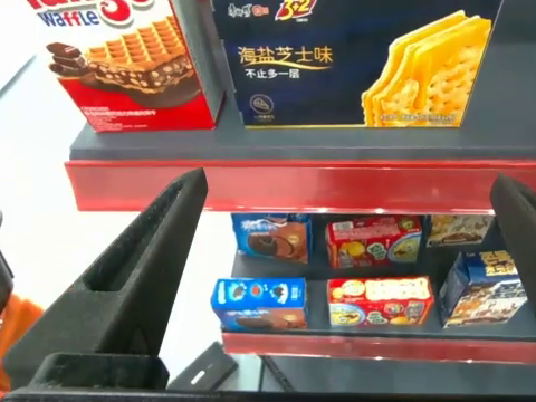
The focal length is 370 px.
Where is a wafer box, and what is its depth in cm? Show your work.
Location: (365, 63)
Edges: (228, 63), (480, 63)
Size in pixels = 480 - 228 = 252 px
True size ≈ 15.4 cm
Depth = focal length × true size / size in pixels = 370 × 15.4 / 252 = 22.6 cm
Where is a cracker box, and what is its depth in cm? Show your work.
Location: (377, 300)
Edges: (330, 303), (433, 299)
Size in pixels = √((433 - 330)² + (303 - 299)²) = 103 px
True size ≈ 15.5 cm
Depth = focal length × true size / size in pixels = 370 × 15.5 / 103 = 55.7 cm
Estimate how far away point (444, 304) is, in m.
0.574
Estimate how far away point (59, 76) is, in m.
0.241
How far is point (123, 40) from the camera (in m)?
0.220
